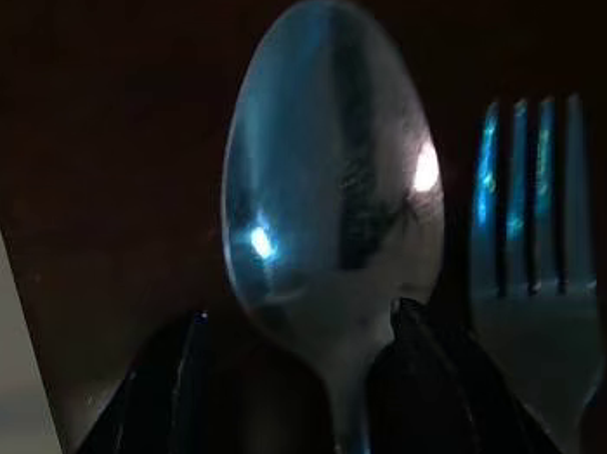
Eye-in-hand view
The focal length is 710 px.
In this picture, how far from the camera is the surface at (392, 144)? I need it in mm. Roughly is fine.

The surface at (392, 144) sits about 112 mm away.

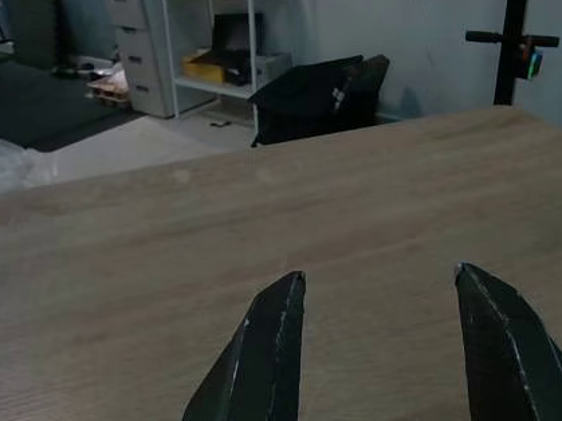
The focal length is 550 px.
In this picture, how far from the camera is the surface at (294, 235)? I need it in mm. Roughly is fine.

The surface at (294, 235) sits about 453 mm away.

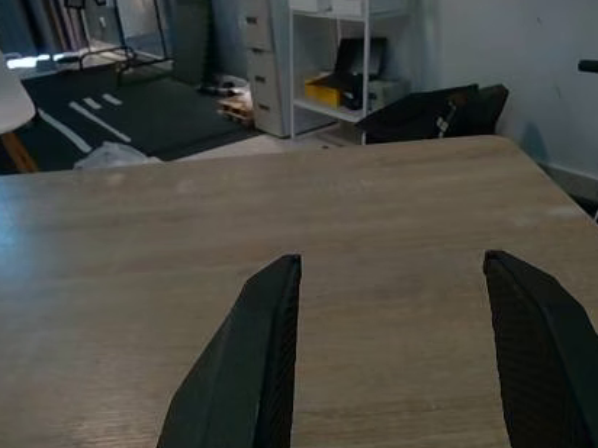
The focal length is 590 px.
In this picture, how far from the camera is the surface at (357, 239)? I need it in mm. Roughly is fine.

The surface at (357, 239) sits about 467 mm away.

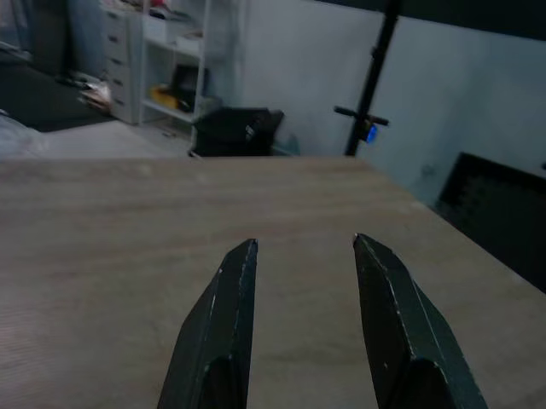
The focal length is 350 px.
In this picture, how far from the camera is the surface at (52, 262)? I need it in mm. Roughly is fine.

The surface at (52, 262) sits about 323 mm away.

